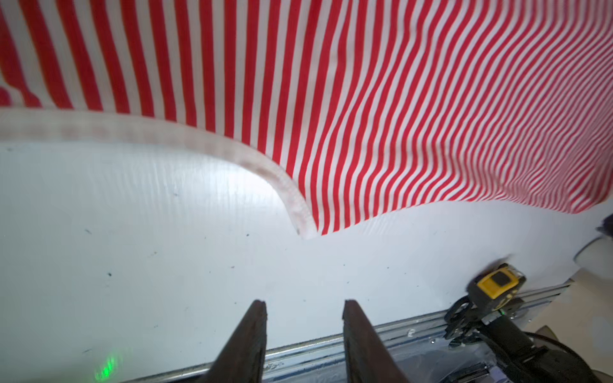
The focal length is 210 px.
**Question:** Does the camera see the spot at pixel 273,28 from a shorter distance than the spot at pixel 243,334? Reply YES or NO.
**Answer:** NO

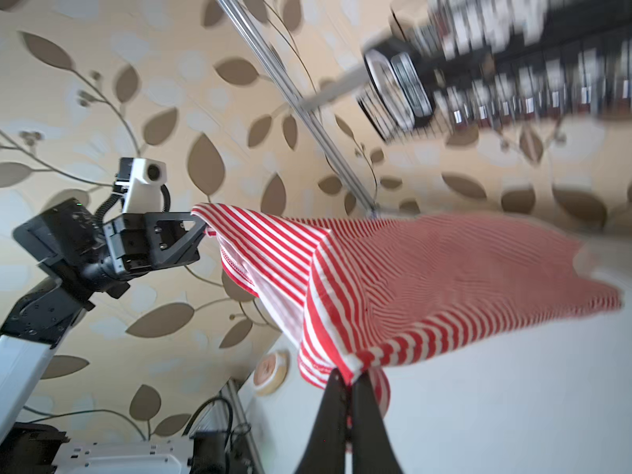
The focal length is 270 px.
**Question:** Does the camera see the spot at pixel 522,160 from a shorter distance than the spot at pixel 354,126? Reply YES or NO.
**Answer:** YES

